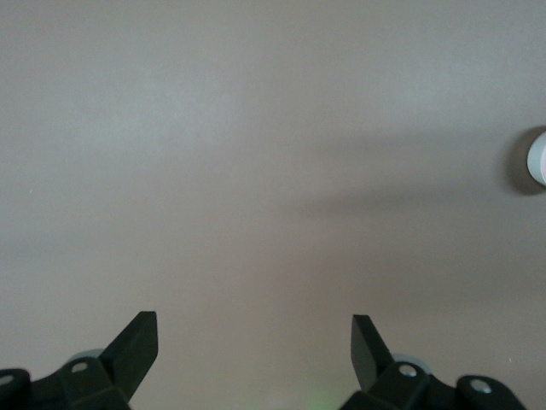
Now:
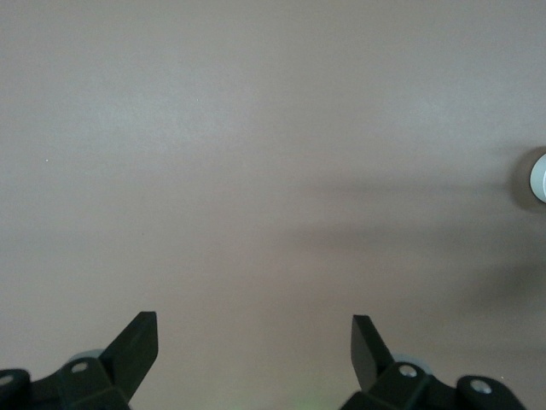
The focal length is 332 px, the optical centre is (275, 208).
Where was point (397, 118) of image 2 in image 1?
[385, 110]
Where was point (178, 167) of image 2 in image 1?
[163, 183]
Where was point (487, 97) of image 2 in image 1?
[478, 80]
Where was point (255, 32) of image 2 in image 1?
[227, 34]
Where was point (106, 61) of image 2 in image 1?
[75, 80]
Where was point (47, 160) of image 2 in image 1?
[29, 188]
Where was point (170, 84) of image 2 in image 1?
[144, 99]
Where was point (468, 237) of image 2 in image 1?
[467, 225]
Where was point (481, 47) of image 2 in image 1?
[468, 26]
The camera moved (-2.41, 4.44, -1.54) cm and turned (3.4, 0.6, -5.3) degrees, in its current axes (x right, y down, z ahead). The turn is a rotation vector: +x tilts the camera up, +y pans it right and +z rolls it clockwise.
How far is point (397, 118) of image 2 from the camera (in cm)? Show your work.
Match in image 1: (385, 110)
Lens distortion: small
Without the rotation = (385, 110) rotated by (-3.4, -0.6, 5.3) degrees = (387, 142)
Parallax in y = 142 − 118 = 24 px
Pixels from centre = 142 − 208 = -66 px
Depth = (focal length × move down − pixels from centre × move ahead) ÷ parallax = (332 × 4.44 − (-66) × (-1.54)) ÷ 24 = (1474.08 − 101.64) ÷ 24 = 1372.44 ÷ 24 = 57.2 cm
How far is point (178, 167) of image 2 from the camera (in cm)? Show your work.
Match in image 1: (163, 183)
Lens distortion: small
Without the rotation = (163, 183) rotated by (-3.4, -0.6, 5.3) degrees = (161, 192)
Parallax in y = 192 − 167 = 25 px
Pixels from centre = 192 − 208 = -16 px
Depth = (focal length × move down − pixels from centre × move ahead) ÷ parallax = (332 × 4.44 − (-16) × (-1.54)) ÷ 25 = (1474.08 − 24.64) ÷ 25 = 1449.44 ÷ 25 = 58.0 cm
